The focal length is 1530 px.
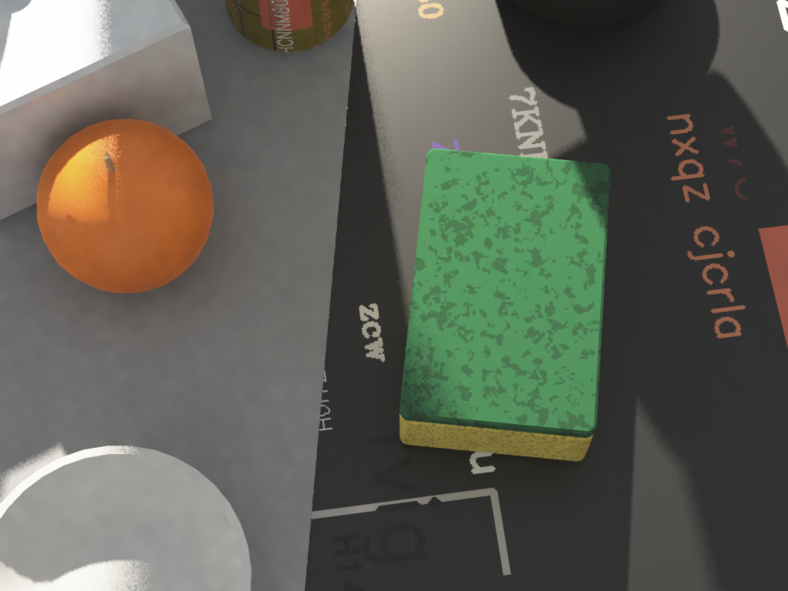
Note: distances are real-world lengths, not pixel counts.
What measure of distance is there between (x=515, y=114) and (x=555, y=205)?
0.069 meters

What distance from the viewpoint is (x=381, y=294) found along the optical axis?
58.8cm

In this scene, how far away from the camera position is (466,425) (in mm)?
535

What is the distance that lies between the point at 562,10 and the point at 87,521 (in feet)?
0.900

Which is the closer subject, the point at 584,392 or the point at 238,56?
the point at 584,392

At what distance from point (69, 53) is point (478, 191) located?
0.155 m

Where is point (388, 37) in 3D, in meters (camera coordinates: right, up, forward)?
(-0.002, 0.106, 0.631)

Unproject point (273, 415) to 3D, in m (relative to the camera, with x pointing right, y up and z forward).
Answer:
(-0.045, -0.045, 0.569)

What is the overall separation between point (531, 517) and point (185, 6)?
0.838 feet

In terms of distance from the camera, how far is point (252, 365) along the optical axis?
1.890 ft

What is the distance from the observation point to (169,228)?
54.5 cm

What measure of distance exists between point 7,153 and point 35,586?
0.513 ft

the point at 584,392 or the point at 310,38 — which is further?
the point at 310,38

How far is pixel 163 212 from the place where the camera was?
0.542 meters

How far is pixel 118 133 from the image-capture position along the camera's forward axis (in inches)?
21.65

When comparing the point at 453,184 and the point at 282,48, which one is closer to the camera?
the point at 453,184

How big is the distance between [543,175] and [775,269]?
0.101 m

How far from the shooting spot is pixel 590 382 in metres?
0.536

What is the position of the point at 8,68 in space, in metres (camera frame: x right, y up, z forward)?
(-0.136, 0.080, 0.542)

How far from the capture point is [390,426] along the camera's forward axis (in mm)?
568

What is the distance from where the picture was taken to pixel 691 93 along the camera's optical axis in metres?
0.620
